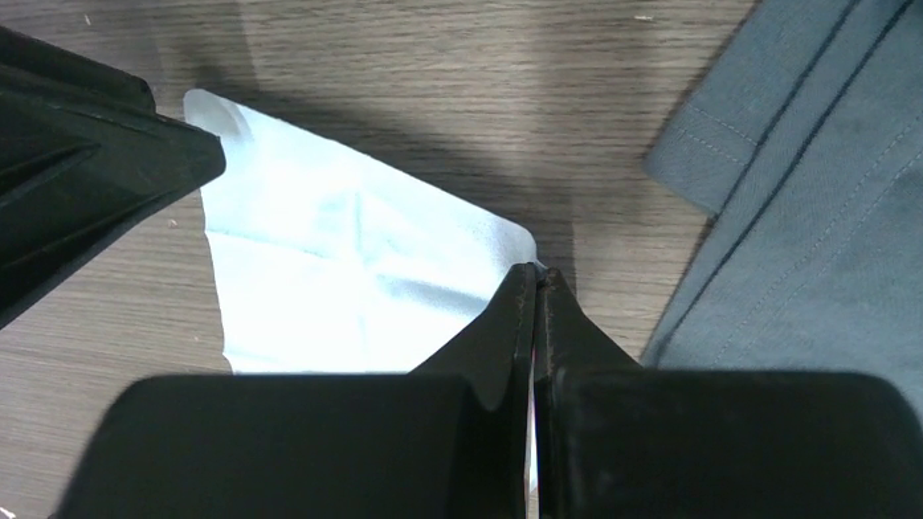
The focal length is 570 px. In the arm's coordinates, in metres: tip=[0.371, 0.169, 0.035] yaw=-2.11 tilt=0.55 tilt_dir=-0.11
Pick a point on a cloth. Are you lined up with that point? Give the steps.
Cloth: at (362, 264)
Where the gripper would land: (552, 240)
Offset right in the image ≈ -0.065 m
Offset up in the image ≈ -0.016 m
Image right, in the arm's axes = (cos(yaw), sin(yaw)) = (cos(-2.11), sin(-2.11)) = (-0.513, -0.858)
Image up, in the arm's axes = (-sin(yaw), cos(yaw)) = (0.858, -0.513)
Move = offset right · image right + offset up · image up = -0.065 · (-0.513, -0.858) + (-0.016) · (0.858, -0.513) = (0.020, 0.064) m
New position = tip + move = (0.371, 0.169) + (0.020, 0.064) = (0.391, 0.233) m
Length of the move = √(0.020² + 0.064²) = 0.067 m
Lined up (within 0.02 m)? 0.067 ≥ 0.02, so no
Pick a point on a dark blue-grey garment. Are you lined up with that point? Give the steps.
Dark blue-grey garment: at (883, 144)
Where the gripper would land: (552, 240)
Offset right in the image ≈ 0.080 m
Offset up in the image ≈ 0.037 m
Image right, in the arm's axes = (cos(yaw), sin(yaw)) = (cos(-2.11), sin(-2.11)) = (-0.513, -0.858)
Image up, in the arm's axes = (-sin(yaw), cos(yaw)) = (0.858, -0.513)
Move = offset right · image right + offset up · image up = 0.080 · (-0.513, -0.858) + 0.037 · (0.858, -0.513) = (-0.009, -0.088) m
New position = tip + move = (0.371, 0.169) + (-0.009, -0.088) = (0.362, 0.081) m
Length of the move = √((-0.009)² + (-0.088)²) = 0.088 m
Lined up (within 0.02 m)? 0.088 ≥ 0.02, so no
